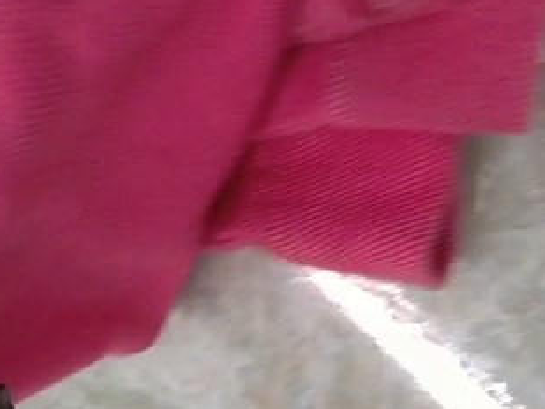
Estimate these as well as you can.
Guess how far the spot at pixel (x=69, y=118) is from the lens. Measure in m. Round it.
Looks like 0.11 m.
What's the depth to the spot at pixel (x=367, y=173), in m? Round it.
Depth: 0.14 m.
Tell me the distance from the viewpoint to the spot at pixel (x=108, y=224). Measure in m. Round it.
Estimated at 0.13 m.
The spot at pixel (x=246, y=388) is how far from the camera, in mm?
It's about 187 mm away.
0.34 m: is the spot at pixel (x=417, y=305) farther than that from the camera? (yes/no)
no
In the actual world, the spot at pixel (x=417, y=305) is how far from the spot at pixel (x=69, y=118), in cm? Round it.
My estimate is 9 cm.
